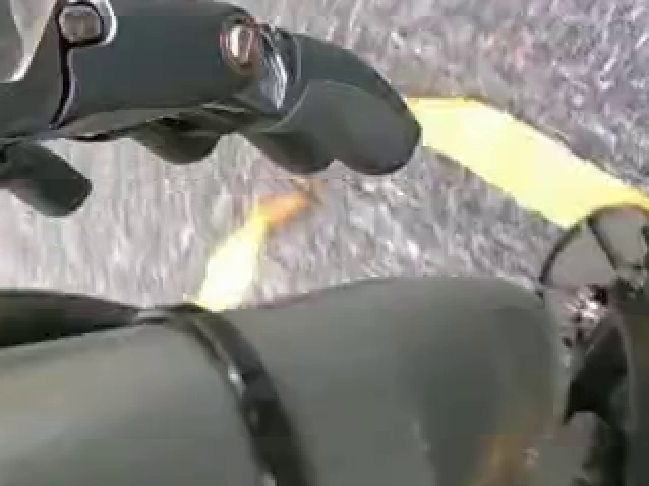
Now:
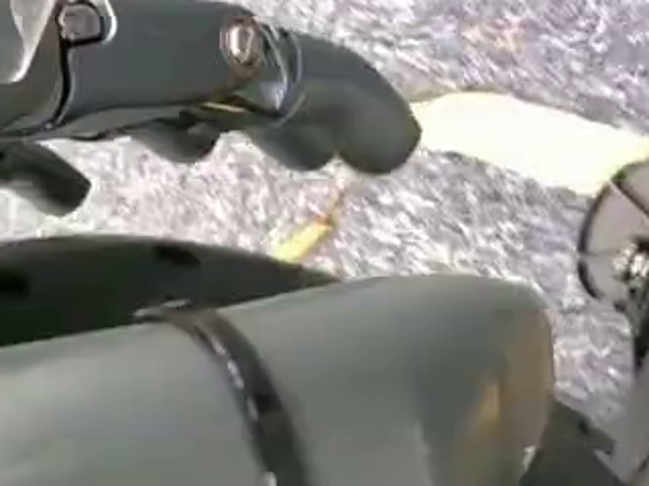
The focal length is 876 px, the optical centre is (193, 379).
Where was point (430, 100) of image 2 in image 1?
[433, 100]
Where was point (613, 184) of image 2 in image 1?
[585, 222]
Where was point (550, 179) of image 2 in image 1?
[528, 203]
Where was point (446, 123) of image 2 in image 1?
[445, 125]
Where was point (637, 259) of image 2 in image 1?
[590, 305]
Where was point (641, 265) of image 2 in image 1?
[593, 312]
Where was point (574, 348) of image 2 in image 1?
hidden
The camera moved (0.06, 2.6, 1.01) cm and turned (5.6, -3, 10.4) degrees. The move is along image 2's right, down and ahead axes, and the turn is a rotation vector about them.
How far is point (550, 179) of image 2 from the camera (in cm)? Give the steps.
Match in image 1: (528, 203)
Lens distortion: small
Without the rotation = (528, 203) rotated by (-5.6, 3, -10.4) degrees = (545, 226)
Parallax in y = 226 - 179 = 47 px
Pixels from centre = 226 - 379 = -153 px
Depth = (focal length × move down - pixels from centre × move ahead) / parallax = (876 × 2.6 - (-153) × 1.01) / 47 = (2277.6 - (-154.53)) / 47 = 2432.13 / 47 = 51.7 cm
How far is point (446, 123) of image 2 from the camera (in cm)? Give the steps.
Match in image 1: (445, 125)
Lens distortion: small
Without the rotation = (445, 125) rotated by (-5.6, 3, -10.4) degrees = (446, 167)
Parallax in y = 167 - 123 = 44 px
Pixels from centre = 167 - 379 = -212 px
Depth = (focal length × move down - pixels from centre × move ahead) / parallax = (876 × 2.6 - (-212) × 1.01) / 44 = (2277.6 - (-214.12)) / 44 = 2491.72 / 44 = 56.6 cm
